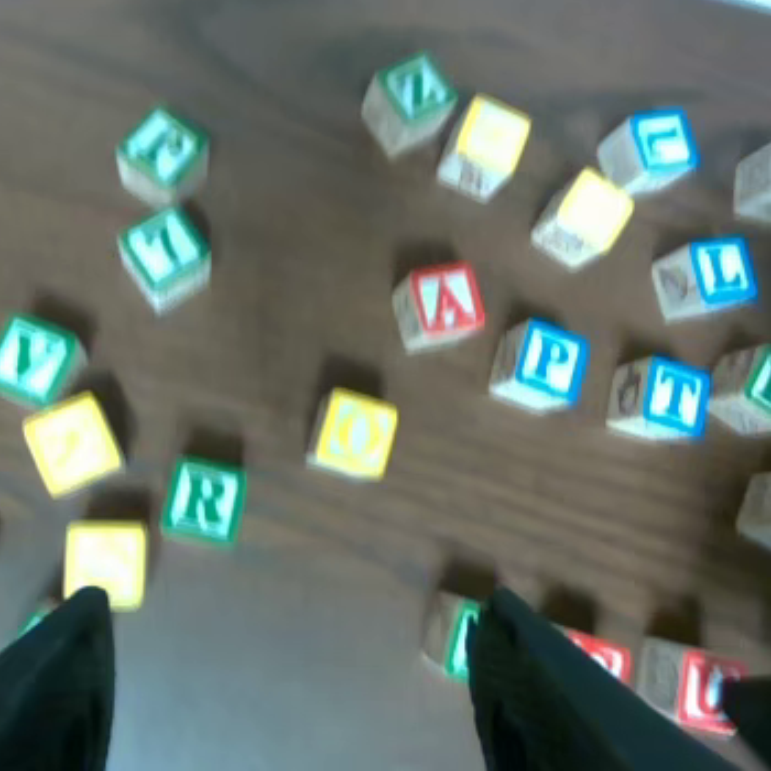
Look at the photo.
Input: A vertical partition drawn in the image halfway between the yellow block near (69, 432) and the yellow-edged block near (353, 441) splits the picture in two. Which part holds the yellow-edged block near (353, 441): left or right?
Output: right
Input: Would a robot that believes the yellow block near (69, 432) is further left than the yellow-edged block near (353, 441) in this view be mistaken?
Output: no
